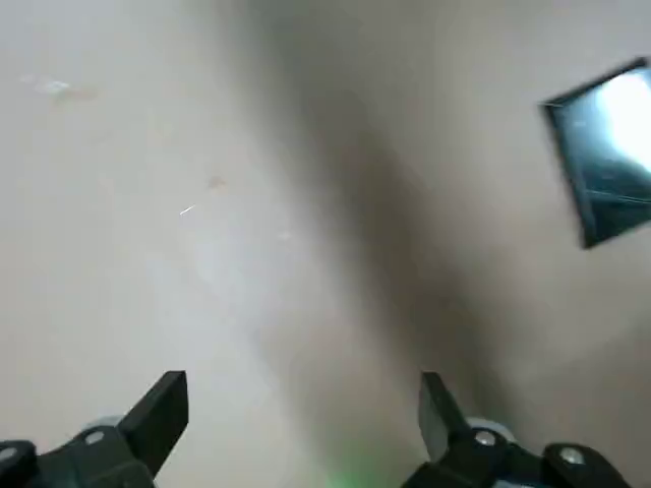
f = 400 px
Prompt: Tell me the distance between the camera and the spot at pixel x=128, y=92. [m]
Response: From where the picture was taken, the spot at pixel x=128, y=92 is about 0.461m away.

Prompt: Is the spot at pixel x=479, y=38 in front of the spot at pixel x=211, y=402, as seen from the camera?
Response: yes

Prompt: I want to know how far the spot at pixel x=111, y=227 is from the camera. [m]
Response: In camera coordinates, the spot at pixel x=111, y=227 has a depth of 0.496m.

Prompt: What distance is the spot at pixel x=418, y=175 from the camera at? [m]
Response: Looking through the camera, the spot at pixel x=418, y=175 is about 0.507m away.

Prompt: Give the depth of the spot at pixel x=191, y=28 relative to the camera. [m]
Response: In camera coordinates, the spot at pixel x=191, y=28 has a depth of 0.452m.

